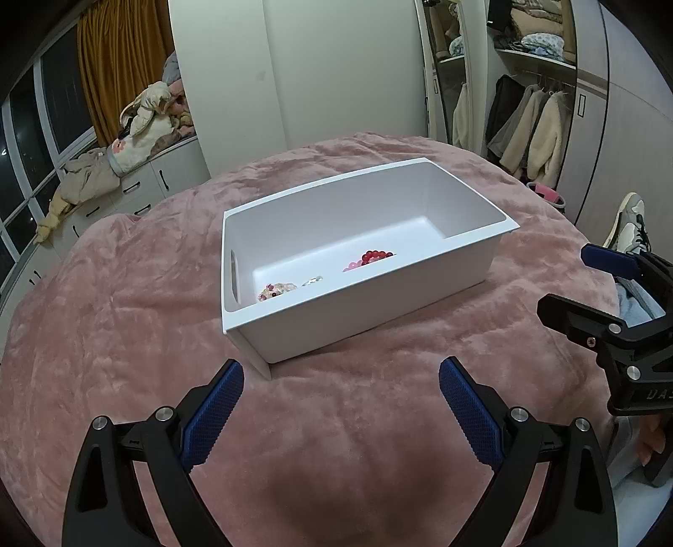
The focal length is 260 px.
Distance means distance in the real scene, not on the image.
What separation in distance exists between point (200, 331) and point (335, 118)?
1.207m

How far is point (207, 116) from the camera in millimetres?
800

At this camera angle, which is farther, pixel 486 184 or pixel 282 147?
pixel 282 147

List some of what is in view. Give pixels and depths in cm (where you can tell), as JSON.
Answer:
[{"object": "pink blanket", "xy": [125, 316], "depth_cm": 28.9}, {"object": "pale beaded bracelet", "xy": [275, 290]}, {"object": "red bead bracelet", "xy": [375, 256]}, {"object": "white plastic bin", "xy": [319, 324], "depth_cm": 22.9}]

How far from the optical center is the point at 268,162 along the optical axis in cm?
58.6

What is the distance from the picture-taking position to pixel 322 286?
0.619ft

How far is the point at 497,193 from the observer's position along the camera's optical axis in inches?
15.16

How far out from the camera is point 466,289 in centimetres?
28.4

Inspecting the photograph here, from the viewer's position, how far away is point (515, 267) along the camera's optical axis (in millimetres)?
291

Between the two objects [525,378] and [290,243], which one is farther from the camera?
[290,243]

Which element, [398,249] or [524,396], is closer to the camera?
[524,396]

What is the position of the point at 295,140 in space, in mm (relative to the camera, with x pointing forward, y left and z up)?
(1081, 207, 720)

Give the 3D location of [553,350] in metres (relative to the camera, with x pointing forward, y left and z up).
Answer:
(0.203, -0.233, -0.066)

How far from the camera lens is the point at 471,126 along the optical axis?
4.657 ft

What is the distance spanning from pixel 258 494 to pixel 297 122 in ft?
4.240

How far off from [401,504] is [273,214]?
0.336m

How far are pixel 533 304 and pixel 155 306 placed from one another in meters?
0.503

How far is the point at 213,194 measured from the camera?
50.9cm
